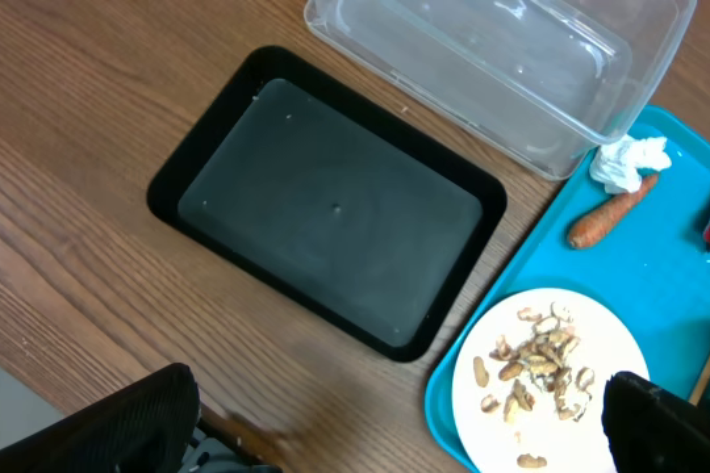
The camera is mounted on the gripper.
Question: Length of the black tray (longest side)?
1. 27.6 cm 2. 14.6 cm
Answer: 1. 27.6 cm

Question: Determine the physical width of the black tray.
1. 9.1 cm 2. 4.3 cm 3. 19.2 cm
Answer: 3. 19.2 cm

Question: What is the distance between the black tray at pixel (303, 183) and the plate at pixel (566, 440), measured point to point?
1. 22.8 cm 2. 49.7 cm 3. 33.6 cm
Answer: 3. 33.6 cm

